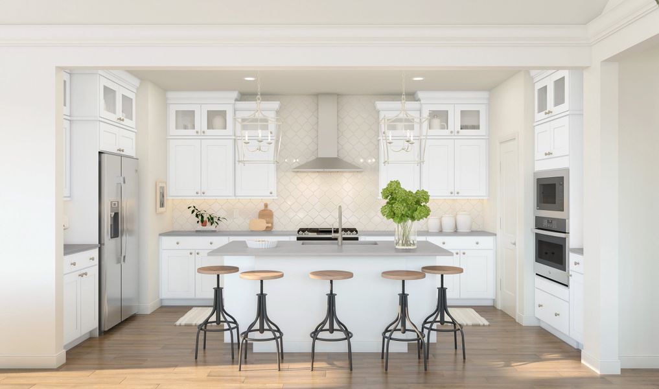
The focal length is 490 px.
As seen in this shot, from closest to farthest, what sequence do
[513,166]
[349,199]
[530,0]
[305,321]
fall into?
[530,0] < [305,321] < [513,166] < [349,199]

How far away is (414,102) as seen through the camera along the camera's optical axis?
6609 mm

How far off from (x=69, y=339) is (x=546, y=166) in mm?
4917

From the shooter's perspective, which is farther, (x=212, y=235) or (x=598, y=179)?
(x=212, y=235)

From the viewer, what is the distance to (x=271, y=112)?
666cm

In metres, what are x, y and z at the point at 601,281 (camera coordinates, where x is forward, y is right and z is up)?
(3.85, 2.15, -0.69)

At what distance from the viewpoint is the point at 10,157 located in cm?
396

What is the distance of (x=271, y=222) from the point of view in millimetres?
6805

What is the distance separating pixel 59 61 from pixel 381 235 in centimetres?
408

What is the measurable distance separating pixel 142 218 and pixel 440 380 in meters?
4.00

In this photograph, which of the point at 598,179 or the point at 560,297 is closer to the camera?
the point at 598,179

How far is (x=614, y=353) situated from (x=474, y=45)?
2685 mm

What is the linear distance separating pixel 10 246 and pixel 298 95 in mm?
4087

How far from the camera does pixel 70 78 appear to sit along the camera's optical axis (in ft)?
16.3

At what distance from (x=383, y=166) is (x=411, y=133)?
2.03m

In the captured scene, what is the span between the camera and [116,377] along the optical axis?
3.81m

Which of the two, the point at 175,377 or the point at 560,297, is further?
the point at 560,297

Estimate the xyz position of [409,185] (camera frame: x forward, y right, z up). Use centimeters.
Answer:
(661, 108, 13)

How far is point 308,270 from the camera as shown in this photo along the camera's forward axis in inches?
177

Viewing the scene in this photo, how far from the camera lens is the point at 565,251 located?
4.60 meters

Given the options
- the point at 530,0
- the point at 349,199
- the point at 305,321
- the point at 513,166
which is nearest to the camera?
the point at 530,0

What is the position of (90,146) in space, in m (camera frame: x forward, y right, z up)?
(4.92, -2.41, 0.48)

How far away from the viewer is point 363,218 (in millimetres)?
6918
